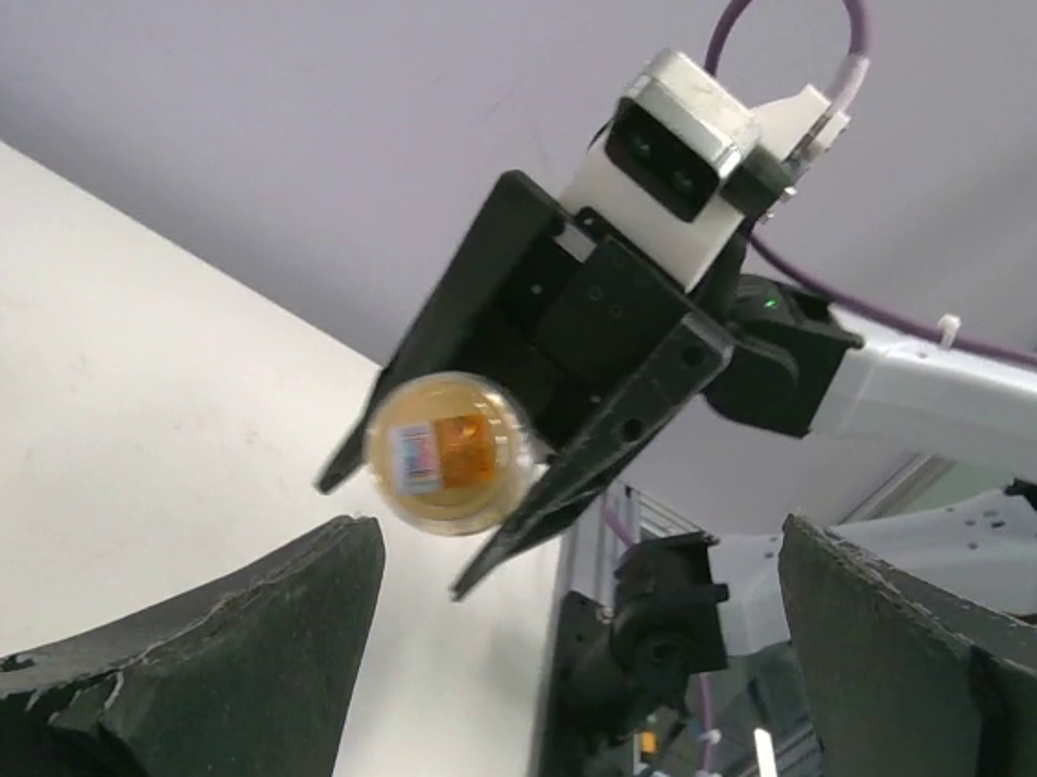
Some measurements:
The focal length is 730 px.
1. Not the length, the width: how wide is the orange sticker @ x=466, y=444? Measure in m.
About 0.014 m.
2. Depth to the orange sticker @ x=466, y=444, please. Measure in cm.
About 18.7 cm from the camera.
